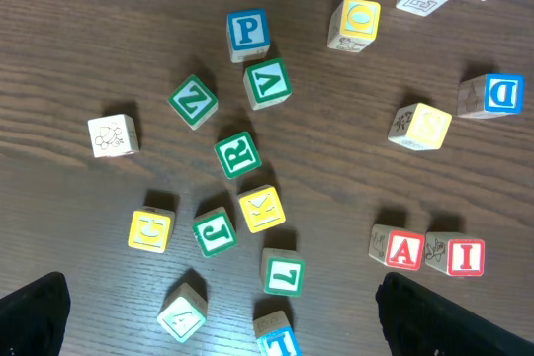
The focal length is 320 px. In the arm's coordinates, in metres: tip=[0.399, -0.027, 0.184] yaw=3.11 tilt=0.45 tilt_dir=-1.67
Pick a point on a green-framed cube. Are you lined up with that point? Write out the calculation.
Green-framed cube: pixel (193, 102)
Spot straight below the gripper: (213, 219)
Offset right in the image ≈ -0.017 m
Offset up in the image ≈ 0.093 m
Image right, in the arm's axes = (cos(yaw), sin(yaw)) = (cos(3.11), sin(3.11)) = (-1.000, 0.032)
Image up, in the arm's axes = (-sin(yaw), cos(yaw)) = (-0.032, -1.000)
Move = offset right · image right + offset up · image up = -0.017 · (-1.000, 0.032) + 0.093 · (-0.032, -1.000) = (0.014, -0.094) m
Target = tip + move = (0.399, -0.027) + (0.014, -0.094) = (0.413, -0.121) m
Length of the move = √(0.014² + (-0.094)²) = 0.095 m
Lined up (within 0.02 m)? 0.095 ≥ 0.02, so no
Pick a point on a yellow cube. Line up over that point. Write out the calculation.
Yellow cube: pixel (259, 201)
Spot straight below the gripper: (213, 219)
Offset right in the image ≈ 0.037 m
Offset up in the image ≈ 0.015 m
Image right, in the arm's axes = (cos(yaw), sin(yaw)) = (cos(3.11), sin(3.11)) = (-1.000, 0.032)
Image up, in the arm's axes = (-sin(yaw), cos(yaw)) = (-0.032, -1.000)
Move = offset right · image right + offset up · image up = 0.037 · (-1.000, 0.032) + 0.015 · (-0.032, -1.000) = (-0.037, -0.014) m
Target = tip + move = (0.399, -0.027) + (-0.037, -0.014) = (0.362, -0.041) m
Length of the move = √((-0.037)² + (-0.014)²) = 0.040 m
Already lined up (within 0.02 m)? 0.040 ≥ 0.02, so no
